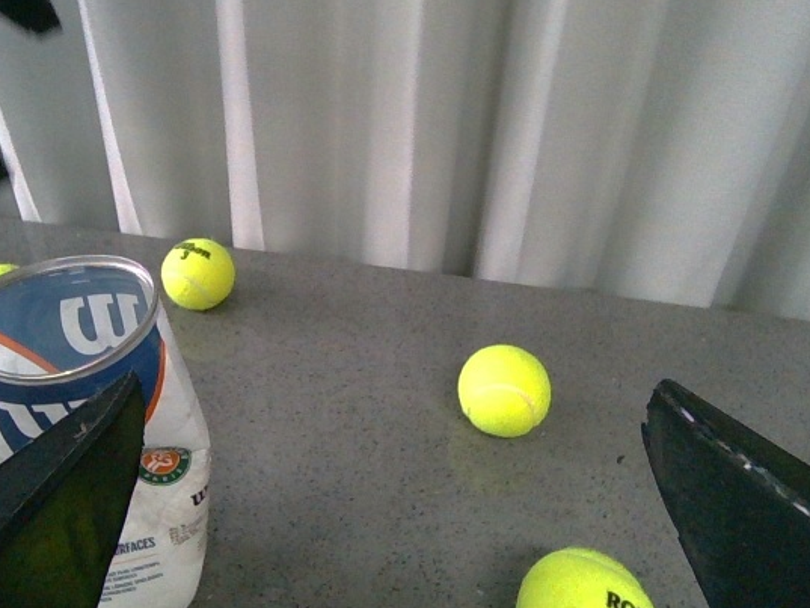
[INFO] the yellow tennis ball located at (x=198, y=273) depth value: 559 mm.
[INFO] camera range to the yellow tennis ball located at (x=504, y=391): 428 mm.
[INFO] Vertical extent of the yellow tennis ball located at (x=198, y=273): 63 mm.
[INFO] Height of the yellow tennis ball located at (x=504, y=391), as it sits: 63 mm.
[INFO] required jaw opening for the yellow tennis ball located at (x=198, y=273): 68 mm.
